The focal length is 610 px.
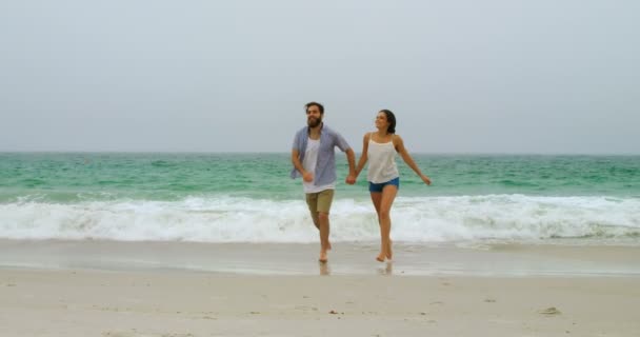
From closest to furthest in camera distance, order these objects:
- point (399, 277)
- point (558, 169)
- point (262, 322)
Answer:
point (262, 322) → point (399, 277) → point (558, 169)

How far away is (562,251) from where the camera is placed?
27.3 ft

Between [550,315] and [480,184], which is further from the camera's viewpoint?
[480,184]

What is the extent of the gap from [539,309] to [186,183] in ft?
54.5

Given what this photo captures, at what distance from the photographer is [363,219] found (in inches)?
417

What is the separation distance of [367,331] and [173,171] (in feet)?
82.2

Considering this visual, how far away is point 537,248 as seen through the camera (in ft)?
28.6

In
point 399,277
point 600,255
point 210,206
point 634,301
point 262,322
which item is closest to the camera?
point 262,322

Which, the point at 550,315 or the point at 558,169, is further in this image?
the point at 558,169

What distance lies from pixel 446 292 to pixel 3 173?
84.0 ft

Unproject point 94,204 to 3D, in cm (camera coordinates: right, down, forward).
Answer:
(-497, 80, 1351)

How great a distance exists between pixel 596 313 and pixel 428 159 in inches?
2252

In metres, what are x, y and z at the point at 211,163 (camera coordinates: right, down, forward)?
(-7.09, -0.31, 39.97)

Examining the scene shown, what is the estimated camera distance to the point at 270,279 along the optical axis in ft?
18.3

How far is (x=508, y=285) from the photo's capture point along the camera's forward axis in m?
5.33

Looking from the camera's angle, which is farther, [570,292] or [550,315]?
[570,292]

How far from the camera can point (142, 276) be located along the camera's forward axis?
575cm

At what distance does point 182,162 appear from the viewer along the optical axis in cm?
4081

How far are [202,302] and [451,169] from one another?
98.3ft

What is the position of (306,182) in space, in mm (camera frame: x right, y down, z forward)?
(-145, 157, 6770)

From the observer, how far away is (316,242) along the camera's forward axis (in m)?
9.45

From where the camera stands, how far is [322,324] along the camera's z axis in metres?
3.74

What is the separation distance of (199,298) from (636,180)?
22.7 meters
